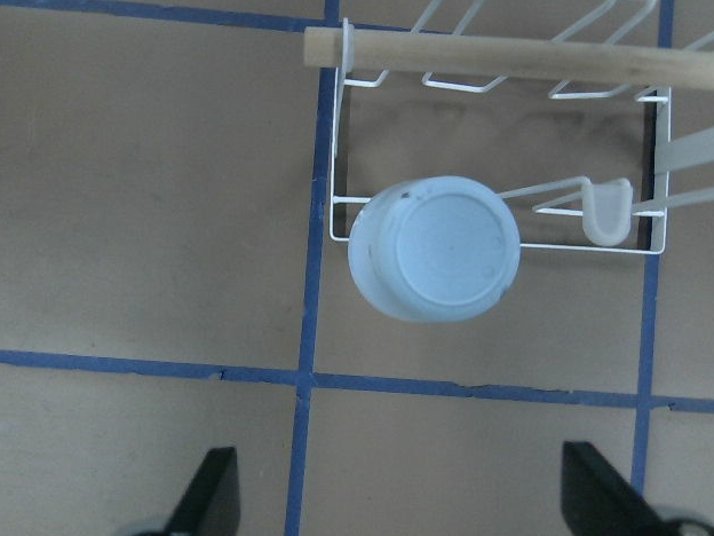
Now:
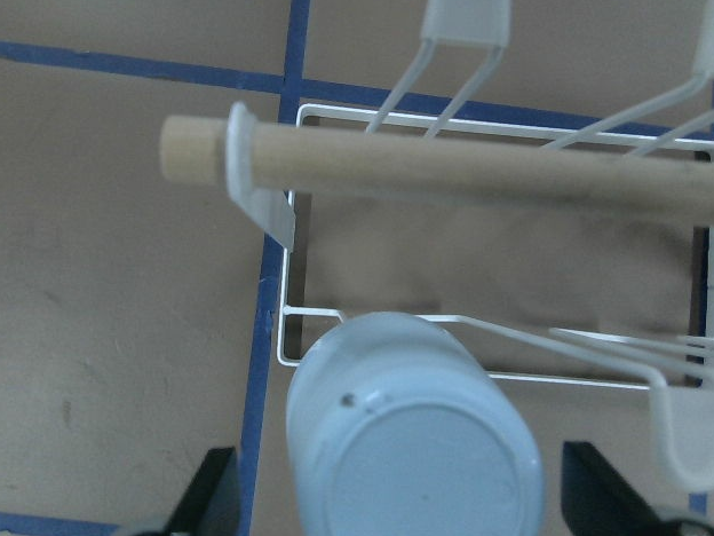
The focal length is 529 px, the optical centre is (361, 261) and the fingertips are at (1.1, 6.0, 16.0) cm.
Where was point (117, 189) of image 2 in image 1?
[200, 112]
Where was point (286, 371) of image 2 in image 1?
[336, 246]
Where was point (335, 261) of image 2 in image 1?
[370, 163]
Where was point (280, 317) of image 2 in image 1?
[331, 205]
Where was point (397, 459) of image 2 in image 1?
[435, 225]
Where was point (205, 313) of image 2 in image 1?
[272, 205]
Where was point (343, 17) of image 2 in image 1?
out of view
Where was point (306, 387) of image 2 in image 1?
[374, 205]
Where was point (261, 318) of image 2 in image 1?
[315, 209]
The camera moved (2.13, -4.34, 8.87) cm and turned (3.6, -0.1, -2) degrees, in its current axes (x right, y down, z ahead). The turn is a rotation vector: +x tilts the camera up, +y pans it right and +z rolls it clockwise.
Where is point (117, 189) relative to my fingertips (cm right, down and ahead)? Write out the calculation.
Match in image 1: (200, 112)
Lens distortion: small
With the camera's turn undone = (200, 112) rotated by (-3.6, 0.1, 2) degrees = (208, 142)
Disparity in x = 208 - 117 = 91 px
Pixels from centre = 208 - 361 = -153 px
Depth = (focal length · move right - pixels from centre · move ahead) / disparity = (529 · 2.13 - (-153) · 8.87) / 91 = (1126.77 - (-1357.11)) / 91 = 2483.88 / 91 = 27.3 cm
Right of the camera = (x - centre x) · depth / focal length = (117 - 361) · 27.3 / 529 = -12.6 cm
Down from the camera = (y - centre y) · depth / focal length = (189 - 261) · 27.3 / 529 = -3.7 cm
Offset = (right, down, depth) - fingertips = (-12.6, -3.7, 27.3) - (1.1, 6.0, 16.0) = (-13.7, -9.7, 11.3) cm
Would closing now pinch that exact spot? no
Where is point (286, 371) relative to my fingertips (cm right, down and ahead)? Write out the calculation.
Match in image 1: (336, 246)
Lens distortion: small
With the camera's turn undone = (336, 246) rotated by (-3.6, 0.1, 2) degrees = (337, 278)
Disparity in y = 278 - 371 = -93 px
Pixels from centre = 278 - 261 = 17 px
Depth = (focal length · move down - pixels from centre · move ahead) / disparity = (529 · (-4.34) - 17 · 8.87) / (-93) = (-2295.86 - 150.79) / (-93) = -2446.65 / (-93) = 26.3 cm
Right of the camera = (x - centre x) · depth / focal length = (286 - 361) · 26.3 / 529 = -3.7 cm
Down from the camera = (y - centre y) · depth / focal length = (371 - 261) · 26.3 / 529 = 5.5 cm
Offset = (right, down, depth) - fingertips = (-3.7, 5.5, 26.3) - (1.1, 6.0, 16.0) = (-4.8, -0.5, 10.3) cm
Would closing now pinch that exact spot? no
